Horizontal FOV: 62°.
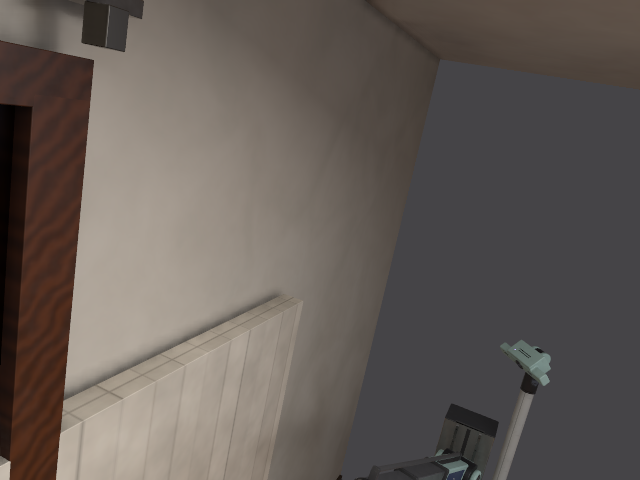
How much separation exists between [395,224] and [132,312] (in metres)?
2.12

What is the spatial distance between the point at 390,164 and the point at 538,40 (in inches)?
36.80

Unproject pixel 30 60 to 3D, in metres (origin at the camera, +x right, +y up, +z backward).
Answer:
(-0.393, 0.243, -0.720)

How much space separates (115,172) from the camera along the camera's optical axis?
1.05 meters

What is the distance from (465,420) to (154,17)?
2.04m

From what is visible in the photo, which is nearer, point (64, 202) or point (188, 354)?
point (64, 202)

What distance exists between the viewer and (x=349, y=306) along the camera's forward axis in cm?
274.1

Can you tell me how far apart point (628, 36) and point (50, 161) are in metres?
1.67

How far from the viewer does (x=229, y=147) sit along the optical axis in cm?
137.6

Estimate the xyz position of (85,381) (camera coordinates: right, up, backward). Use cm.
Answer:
(-50.1, -30.2, -113.4)

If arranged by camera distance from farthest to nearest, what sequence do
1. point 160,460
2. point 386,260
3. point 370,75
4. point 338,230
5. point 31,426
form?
point 386,260
point 338,230
point 370,75
point 160,460
point 31,426

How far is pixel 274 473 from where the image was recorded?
2.41m

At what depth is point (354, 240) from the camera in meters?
2.52

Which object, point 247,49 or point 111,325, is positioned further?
point 247,49

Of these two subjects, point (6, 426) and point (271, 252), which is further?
point (271, 252)

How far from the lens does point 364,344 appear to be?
325.1 centimetres

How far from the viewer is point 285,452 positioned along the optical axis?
246.4cm

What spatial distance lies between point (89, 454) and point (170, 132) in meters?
0.68

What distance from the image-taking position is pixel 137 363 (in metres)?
1.28

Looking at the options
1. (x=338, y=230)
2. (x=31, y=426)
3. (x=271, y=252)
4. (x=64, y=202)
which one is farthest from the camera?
(x=338, y=230)

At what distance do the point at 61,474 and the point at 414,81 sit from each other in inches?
90.46

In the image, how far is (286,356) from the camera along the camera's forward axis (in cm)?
186.7

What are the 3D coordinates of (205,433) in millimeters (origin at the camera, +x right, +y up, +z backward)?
(-319, -539, -1478)
